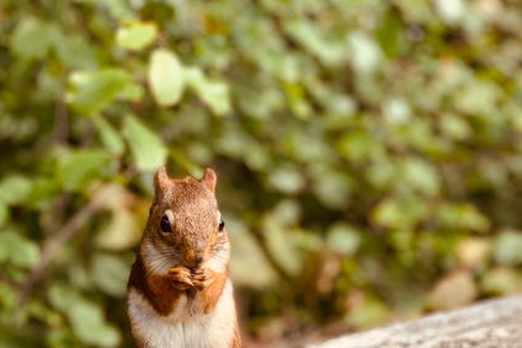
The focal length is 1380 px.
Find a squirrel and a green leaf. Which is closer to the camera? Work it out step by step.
Squirrel: at (186, 290), depth ≈ 87.4 cm
Green leaf: at (101, 89), depth ≈ 107.1 cm
Compare the depths: 87.4 < 107.1
Closer: squirrel
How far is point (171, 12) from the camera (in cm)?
127.4
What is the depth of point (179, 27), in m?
1.31
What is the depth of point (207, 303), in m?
0.88
